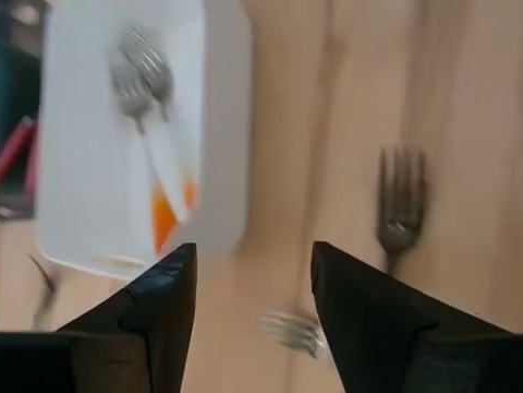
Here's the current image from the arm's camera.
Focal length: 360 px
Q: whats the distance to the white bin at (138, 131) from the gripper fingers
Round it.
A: 22cm
